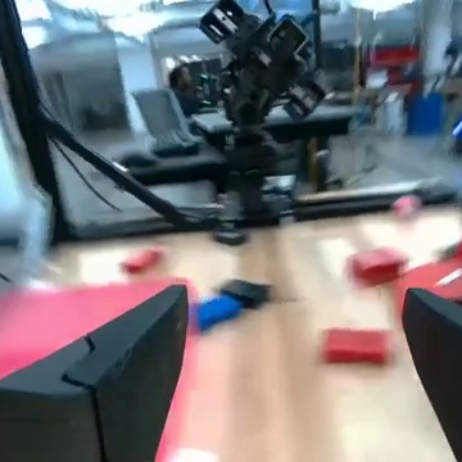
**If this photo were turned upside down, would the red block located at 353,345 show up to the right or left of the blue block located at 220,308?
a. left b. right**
a

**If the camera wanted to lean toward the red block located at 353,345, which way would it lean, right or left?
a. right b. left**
a

